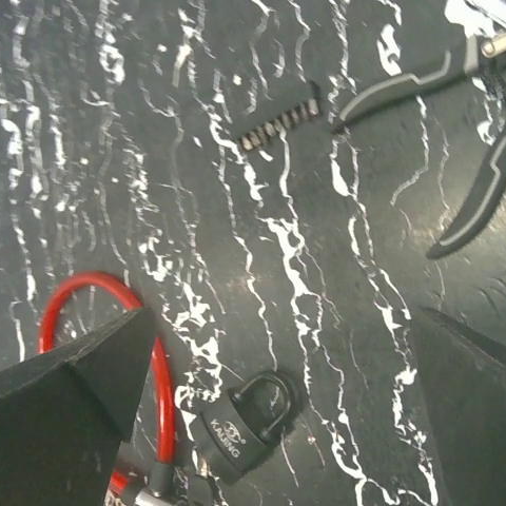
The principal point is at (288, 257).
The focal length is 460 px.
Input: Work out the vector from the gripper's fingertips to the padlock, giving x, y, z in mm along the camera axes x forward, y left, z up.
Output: (186, 39, -117)
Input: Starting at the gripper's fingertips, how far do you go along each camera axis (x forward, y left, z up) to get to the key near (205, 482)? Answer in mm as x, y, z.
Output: (228, 68, -167)
